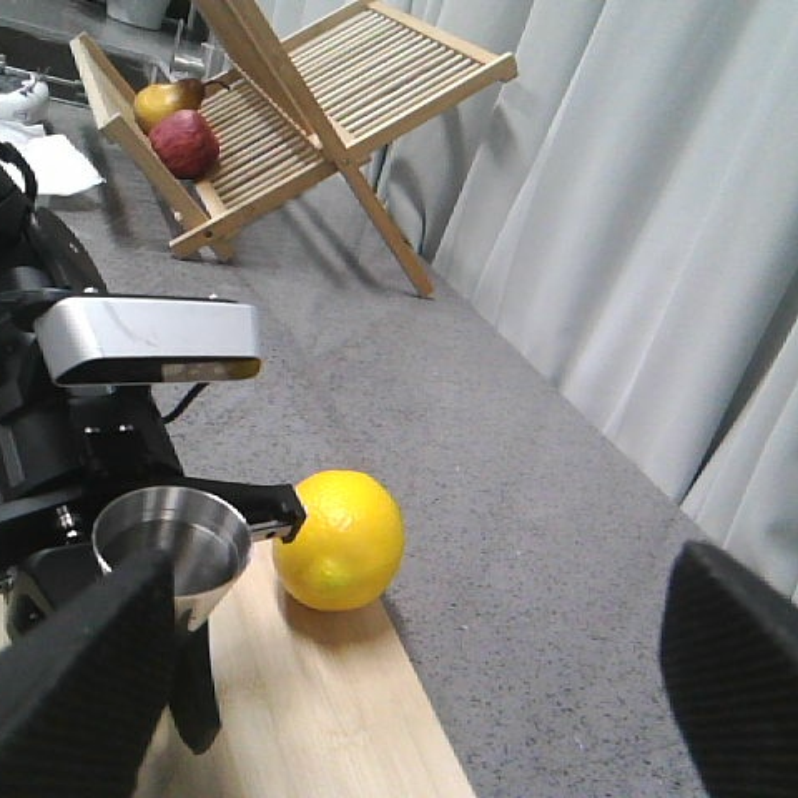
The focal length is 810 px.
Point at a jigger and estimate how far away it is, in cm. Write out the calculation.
Location: (185, 522)
Endpoints: (114, 499), (230, 586)
Apparent span = √((230 − 114)² + (586 − 499)²) = 145 px
Physical span ≈ 4.7 cm
Distance = focal length × physical span / apparent span = 810 × 4.7 / 145 = 26.3 cm
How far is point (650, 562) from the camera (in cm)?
59.0
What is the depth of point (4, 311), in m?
0.327
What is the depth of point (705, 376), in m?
0.665
